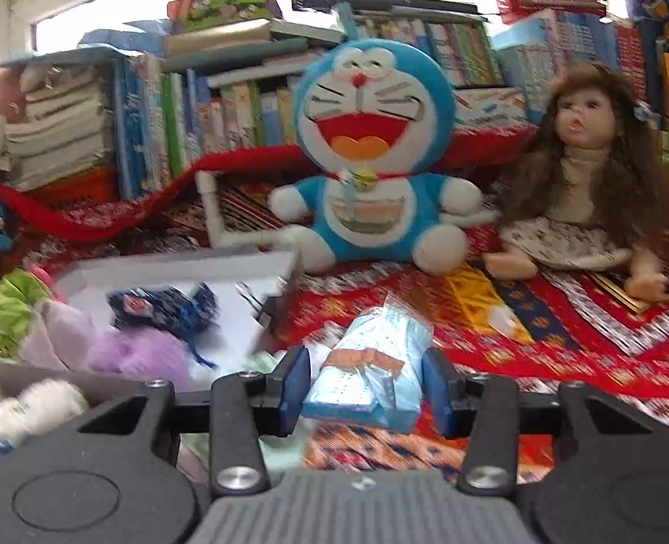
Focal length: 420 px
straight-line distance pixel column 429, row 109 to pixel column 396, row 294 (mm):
178
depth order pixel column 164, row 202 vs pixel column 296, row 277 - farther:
pixel column 164, row 202
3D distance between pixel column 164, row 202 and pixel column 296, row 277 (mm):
276
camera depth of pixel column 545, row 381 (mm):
241
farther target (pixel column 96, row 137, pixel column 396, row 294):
pixel column 96, row 137
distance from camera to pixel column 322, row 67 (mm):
401
